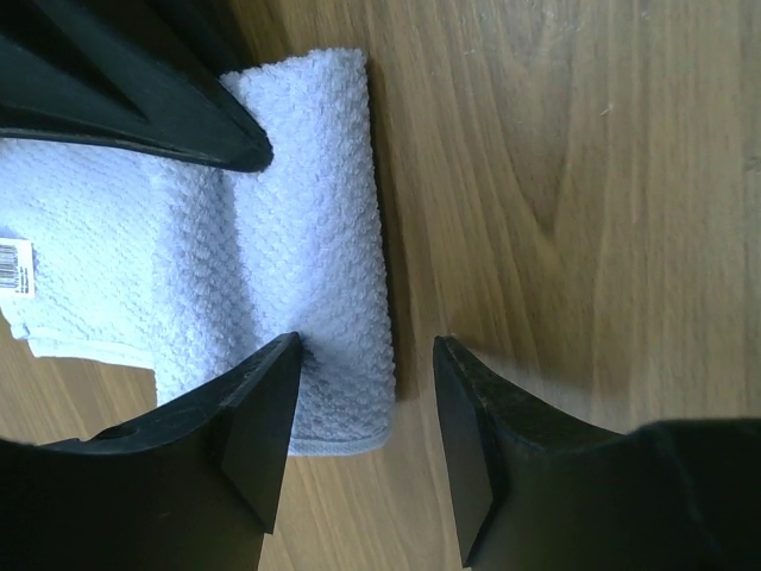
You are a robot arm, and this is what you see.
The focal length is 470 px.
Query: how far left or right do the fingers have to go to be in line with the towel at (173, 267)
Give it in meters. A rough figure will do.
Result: Looks like 0.07 meters left.
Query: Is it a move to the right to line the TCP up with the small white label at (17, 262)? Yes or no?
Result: no
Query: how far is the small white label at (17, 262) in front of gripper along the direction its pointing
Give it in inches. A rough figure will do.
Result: Close to 3 inches.
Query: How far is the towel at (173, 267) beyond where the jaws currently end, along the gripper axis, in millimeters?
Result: Approximately 23 millimeters.
